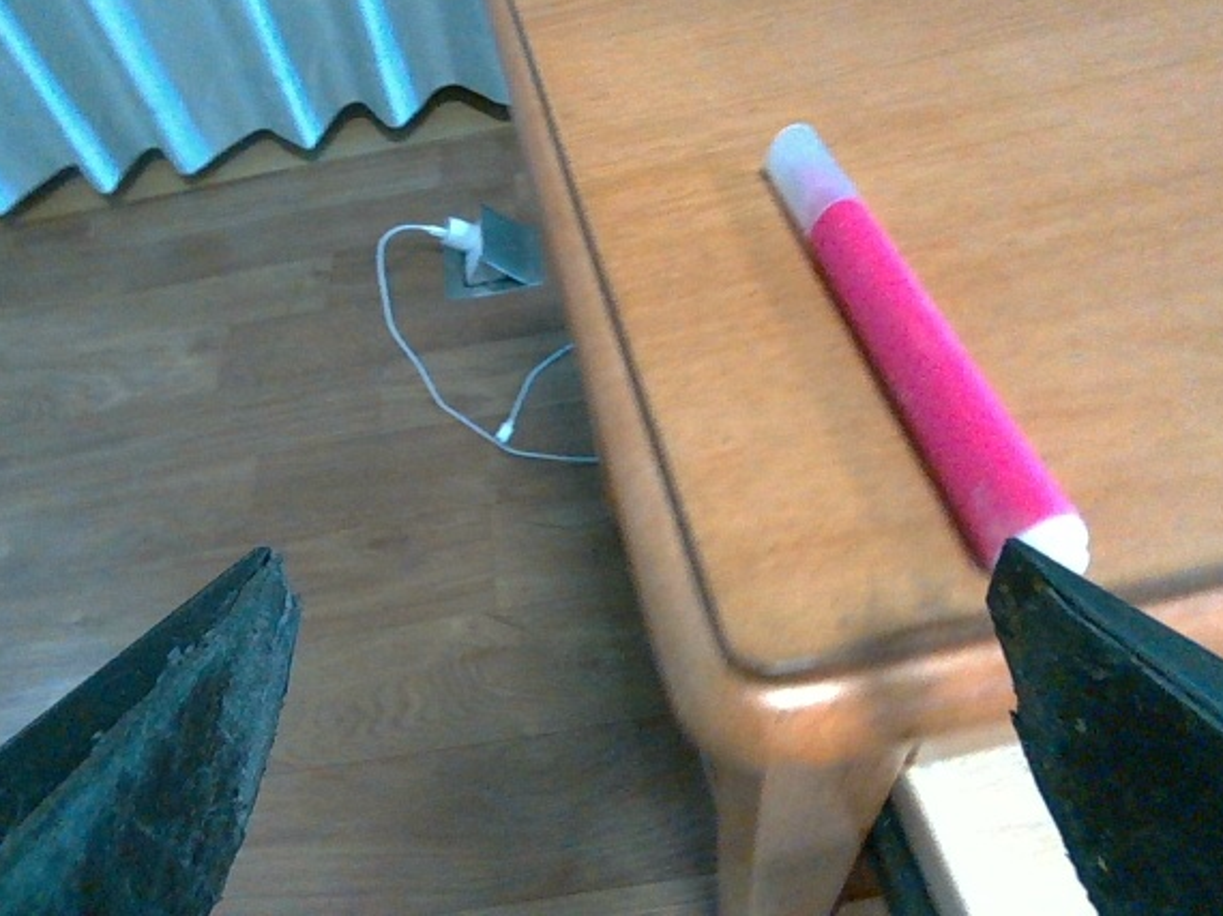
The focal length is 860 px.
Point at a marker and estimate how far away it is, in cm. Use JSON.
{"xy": [923, 370], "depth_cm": 16.9}
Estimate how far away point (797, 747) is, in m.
0.15
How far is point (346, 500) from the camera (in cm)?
85.5
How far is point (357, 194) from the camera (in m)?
1.21
